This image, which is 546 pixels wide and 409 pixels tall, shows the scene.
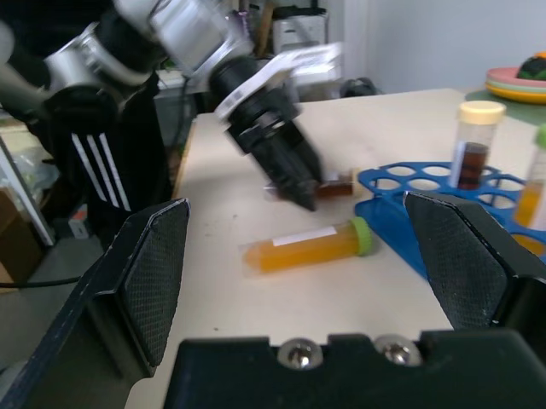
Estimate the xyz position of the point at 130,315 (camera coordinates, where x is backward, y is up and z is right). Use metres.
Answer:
(-0.064, -0.022, -0.026)

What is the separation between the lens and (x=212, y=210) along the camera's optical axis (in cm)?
39.0

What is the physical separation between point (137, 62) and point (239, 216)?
183mm

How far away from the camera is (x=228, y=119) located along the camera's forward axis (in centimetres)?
28.3

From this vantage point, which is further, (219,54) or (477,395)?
(219,54)

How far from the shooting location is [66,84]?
0.311 metres

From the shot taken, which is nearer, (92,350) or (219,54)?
(92,350)

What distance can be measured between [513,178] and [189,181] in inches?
14.45

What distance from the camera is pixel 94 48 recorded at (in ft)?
1.006

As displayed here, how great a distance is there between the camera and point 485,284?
6.7 centimetres

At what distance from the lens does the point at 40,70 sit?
31.4 cm

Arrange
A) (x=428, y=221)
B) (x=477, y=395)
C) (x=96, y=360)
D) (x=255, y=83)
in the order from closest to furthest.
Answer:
(x=477, y=395), (x=96, y=360), (x=428, y=221), (x=255, y=83)

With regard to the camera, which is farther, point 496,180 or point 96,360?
point 496,180

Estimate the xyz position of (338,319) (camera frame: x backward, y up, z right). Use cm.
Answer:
(-24.5, -8.7, 5.1)

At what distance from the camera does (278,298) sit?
0.267m

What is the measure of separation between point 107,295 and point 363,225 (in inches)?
10.19

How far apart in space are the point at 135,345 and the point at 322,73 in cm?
21.6

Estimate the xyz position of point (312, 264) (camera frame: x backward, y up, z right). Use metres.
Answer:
(-0.295, -0.055, 0.038)

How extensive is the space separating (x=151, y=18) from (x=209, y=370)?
11.68 inches

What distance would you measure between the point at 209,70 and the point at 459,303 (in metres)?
0.259

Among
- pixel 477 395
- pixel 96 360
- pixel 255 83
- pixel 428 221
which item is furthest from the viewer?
pixel 255 83

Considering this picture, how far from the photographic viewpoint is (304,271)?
0.949 feet

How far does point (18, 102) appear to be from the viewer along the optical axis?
0.313 meters
